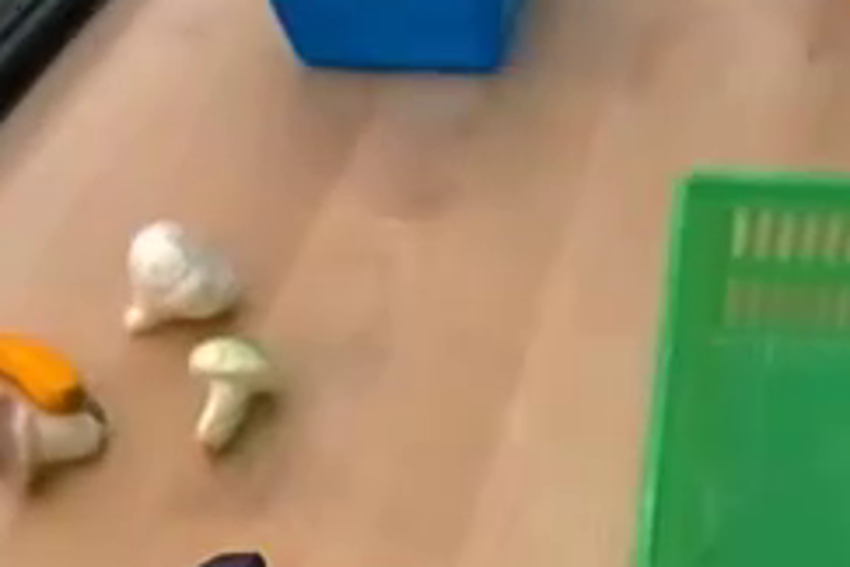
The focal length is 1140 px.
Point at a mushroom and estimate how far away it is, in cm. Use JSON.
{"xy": [232, 365], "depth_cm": 35.0}
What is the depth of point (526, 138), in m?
0.456
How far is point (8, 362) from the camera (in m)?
0.374
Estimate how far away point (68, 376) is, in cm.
36.7
